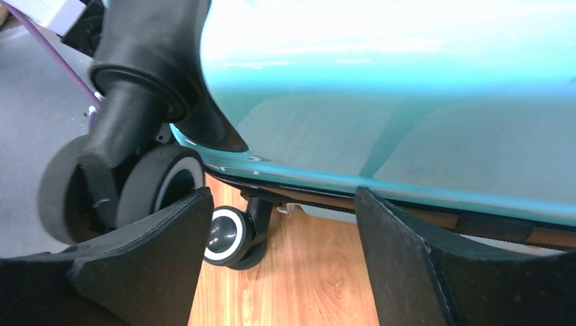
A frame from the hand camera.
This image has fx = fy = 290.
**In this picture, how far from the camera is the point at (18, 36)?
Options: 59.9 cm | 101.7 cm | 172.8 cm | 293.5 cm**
59.9 cm

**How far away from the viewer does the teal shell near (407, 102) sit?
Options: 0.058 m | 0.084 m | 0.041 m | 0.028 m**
0.084 m

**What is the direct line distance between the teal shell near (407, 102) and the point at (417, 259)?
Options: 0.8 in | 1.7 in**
1.7 in

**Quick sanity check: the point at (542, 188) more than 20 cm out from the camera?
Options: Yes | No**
No

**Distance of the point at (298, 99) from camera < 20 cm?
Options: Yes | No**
Yes

